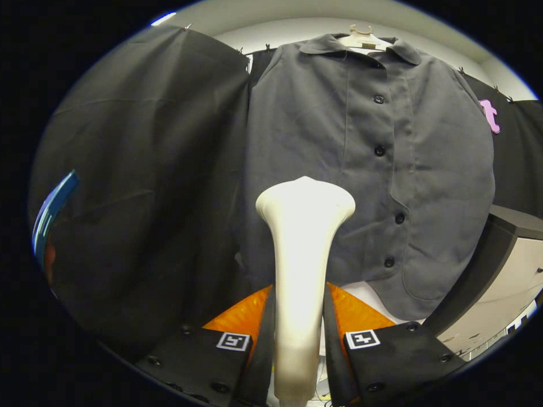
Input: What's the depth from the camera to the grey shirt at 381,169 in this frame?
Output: 230 millimetres.
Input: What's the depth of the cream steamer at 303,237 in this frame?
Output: 133 millimetres.
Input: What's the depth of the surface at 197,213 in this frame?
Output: 822 millimetres.
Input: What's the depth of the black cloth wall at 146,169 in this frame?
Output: 554 millimetres.
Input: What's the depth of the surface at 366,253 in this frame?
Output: 242 millimetres.
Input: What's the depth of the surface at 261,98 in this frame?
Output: 279 millimetres.
